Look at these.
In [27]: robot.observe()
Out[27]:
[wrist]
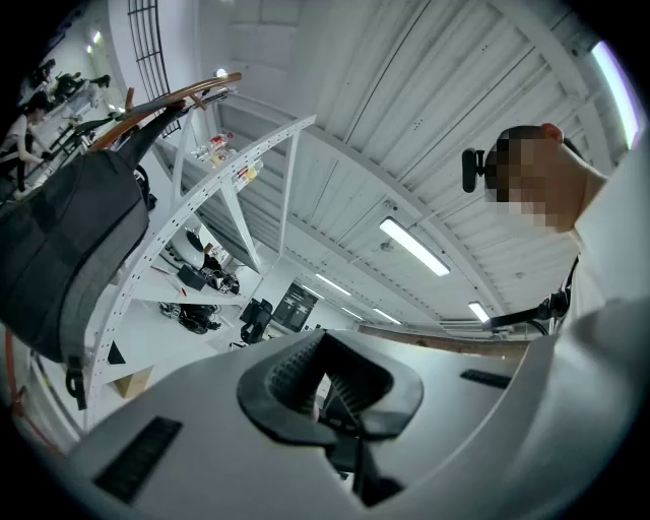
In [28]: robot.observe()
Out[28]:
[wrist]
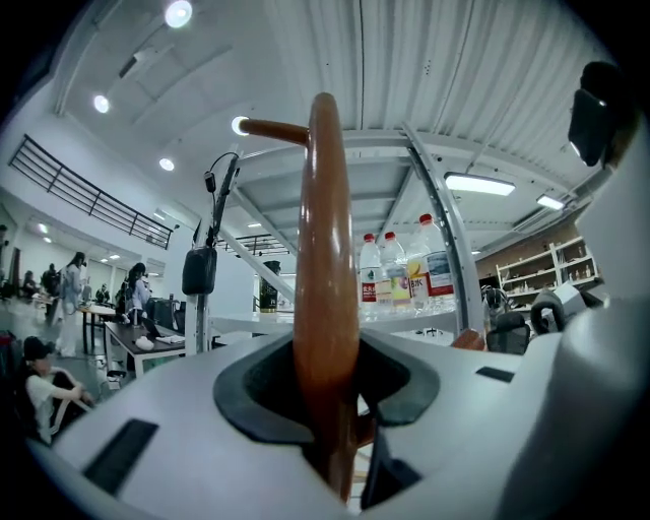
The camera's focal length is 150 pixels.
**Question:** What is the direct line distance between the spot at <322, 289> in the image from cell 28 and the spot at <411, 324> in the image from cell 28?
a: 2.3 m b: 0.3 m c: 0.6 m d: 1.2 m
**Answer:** b

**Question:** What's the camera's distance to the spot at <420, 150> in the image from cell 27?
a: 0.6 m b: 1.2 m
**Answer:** b

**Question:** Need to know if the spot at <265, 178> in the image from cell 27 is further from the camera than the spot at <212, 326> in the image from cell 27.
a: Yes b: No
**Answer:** b

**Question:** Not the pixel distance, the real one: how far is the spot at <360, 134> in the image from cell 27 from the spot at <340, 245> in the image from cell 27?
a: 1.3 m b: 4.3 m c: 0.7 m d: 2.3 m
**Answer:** d

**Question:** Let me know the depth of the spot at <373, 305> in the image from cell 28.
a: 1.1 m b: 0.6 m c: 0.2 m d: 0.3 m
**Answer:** d

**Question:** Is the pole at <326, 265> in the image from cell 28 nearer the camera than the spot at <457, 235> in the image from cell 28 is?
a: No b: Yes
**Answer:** b

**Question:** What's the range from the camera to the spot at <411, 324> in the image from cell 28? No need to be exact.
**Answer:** 0.3 m.

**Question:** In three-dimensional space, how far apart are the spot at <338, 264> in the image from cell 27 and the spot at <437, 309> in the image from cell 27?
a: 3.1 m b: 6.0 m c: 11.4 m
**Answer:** a

